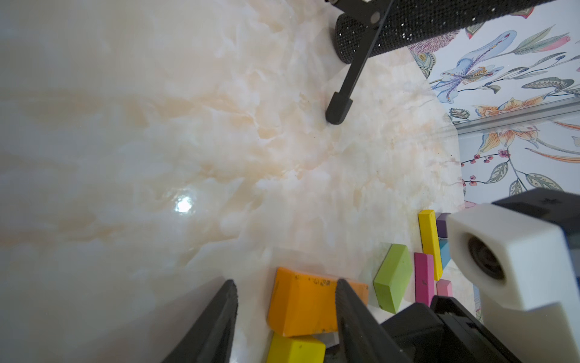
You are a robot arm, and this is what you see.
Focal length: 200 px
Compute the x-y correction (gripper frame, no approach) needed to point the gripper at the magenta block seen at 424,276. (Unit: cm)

right 17.7; down 13.7

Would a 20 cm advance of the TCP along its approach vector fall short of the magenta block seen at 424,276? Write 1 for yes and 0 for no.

0

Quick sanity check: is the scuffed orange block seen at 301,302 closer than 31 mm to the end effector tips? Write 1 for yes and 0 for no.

1

